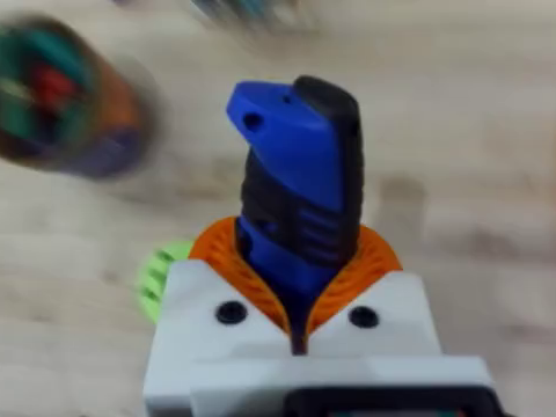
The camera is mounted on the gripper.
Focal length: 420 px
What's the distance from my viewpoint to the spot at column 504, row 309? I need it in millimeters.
377 mm.

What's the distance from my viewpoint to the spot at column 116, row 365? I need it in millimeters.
439 mm.

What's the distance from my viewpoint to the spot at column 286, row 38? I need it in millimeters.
452 mm.

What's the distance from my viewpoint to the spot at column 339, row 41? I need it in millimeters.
442 mm.

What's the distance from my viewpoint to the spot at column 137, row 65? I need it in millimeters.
485 mm.

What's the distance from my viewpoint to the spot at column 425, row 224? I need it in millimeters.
402 mm.

